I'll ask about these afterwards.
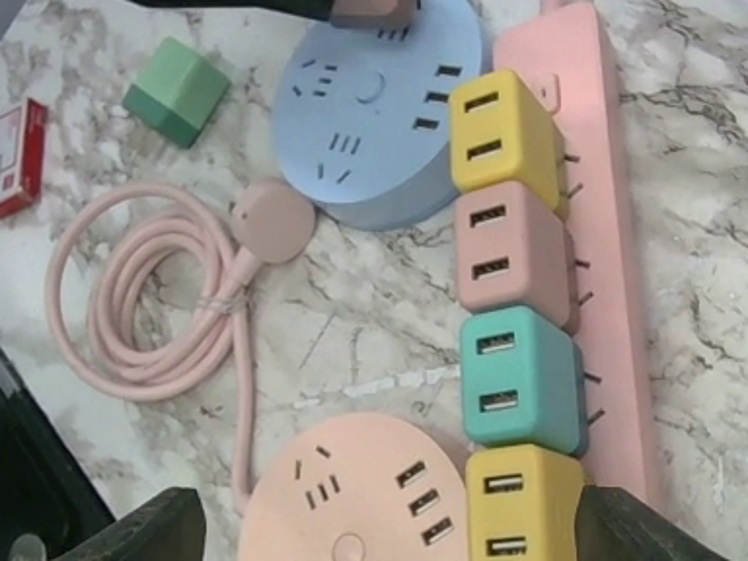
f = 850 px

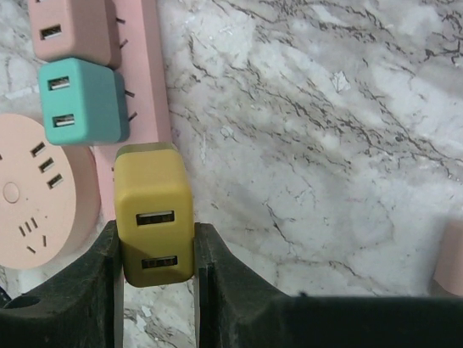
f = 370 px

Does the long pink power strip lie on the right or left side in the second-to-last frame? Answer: right
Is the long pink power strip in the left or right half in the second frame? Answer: left
